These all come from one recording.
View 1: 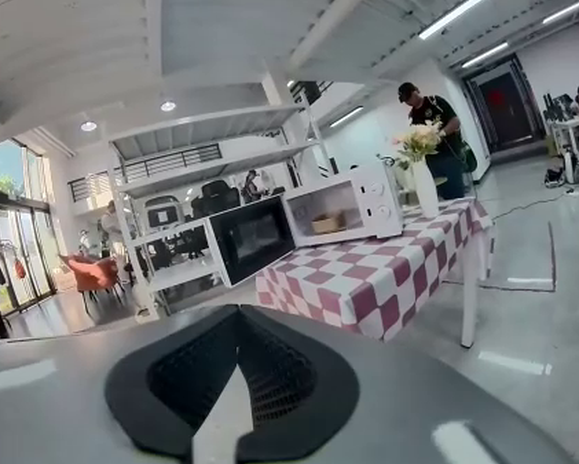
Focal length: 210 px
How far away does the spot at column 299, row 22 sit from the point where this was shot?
approx. 1.81 metres

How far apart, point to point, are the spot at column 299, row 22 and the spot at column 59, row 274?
approx. 7.22 metres

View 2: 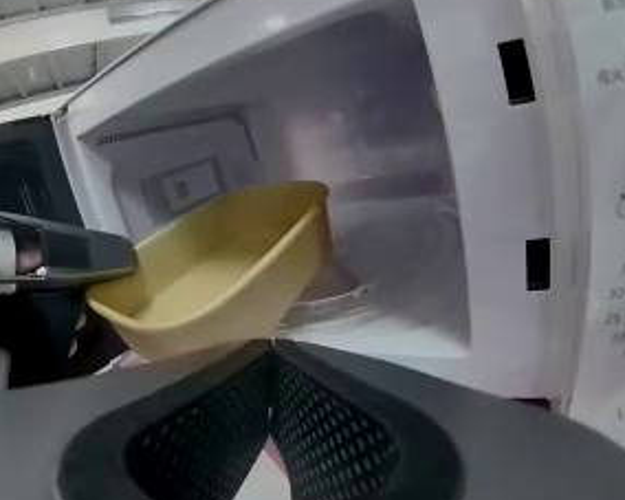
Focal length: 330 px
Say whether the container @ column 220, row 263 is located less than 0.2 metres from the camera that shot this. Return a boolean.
false

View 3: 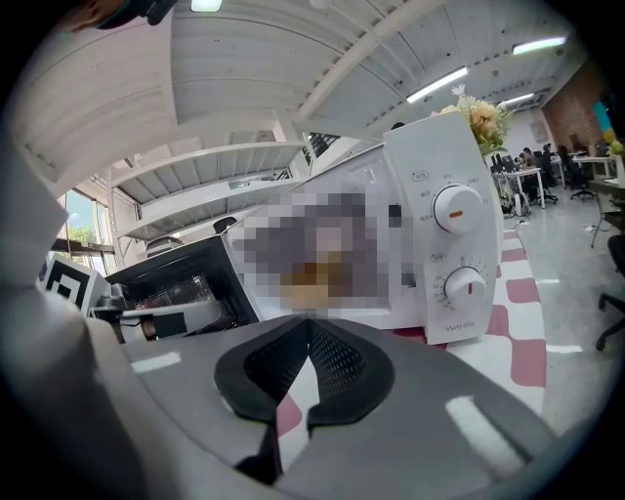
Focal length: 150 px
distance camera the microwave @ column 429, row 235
approx. 0.11 metres

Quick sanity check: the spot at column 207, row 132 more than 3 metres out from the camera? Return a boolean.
false

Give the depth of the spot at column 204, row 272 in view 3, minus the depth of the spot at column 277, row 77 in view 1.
-2.07 metres

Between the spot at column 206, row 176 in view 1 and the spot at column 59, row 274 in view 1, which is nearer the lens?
the spot at column 206, row 176 in view 1

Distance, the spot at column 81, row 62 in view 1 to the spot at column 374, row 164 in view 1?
approx. 2.61 metres

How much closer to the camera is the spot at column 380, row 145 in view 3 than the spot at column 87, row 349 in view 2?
0.14 metres

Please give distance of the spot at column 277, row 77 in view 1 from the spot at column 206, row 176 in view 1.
approx. 1.71 metres

